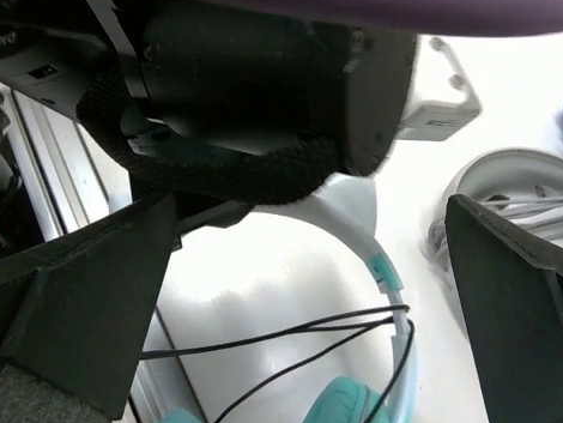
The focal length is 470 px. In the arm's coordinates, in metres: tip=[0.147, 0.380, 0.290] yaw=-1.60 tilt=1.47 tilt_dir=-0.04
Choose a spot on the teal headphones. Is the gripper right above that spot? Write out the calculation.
Teal headphones: at (346, 410)
Going straight down, the gripper lands at: (308, 204)
Gap right in the picture ≈ 0.035 m
Gap up in the picture ≈ -0.046 m
Picture right, in the arm's axes = (cos(yaw), sin(yaw)) = (cos(-1.60), sin(-1.60)) = (-0.029, -1.000)
Picture up, in the arm's axes = (-sin(yaw), cos(yaw)) = (1.000, -0.029)
Move = gap right × picture right + gap up × picture up = 0.035 × (-0.029, -1.000) + (-0.046) × (1.000, -0.029) = (-0.047, -0.034) m
Target = tip + move = (0.147, 0.380) + (-0.047, -0.034) = (0.100, 0.346) m
Length of the move = √((-0.047)² + (-0.034)²) = 0.058 m
Lined up (within 0.02 m)? 0.058 ≥ 0.02, so no
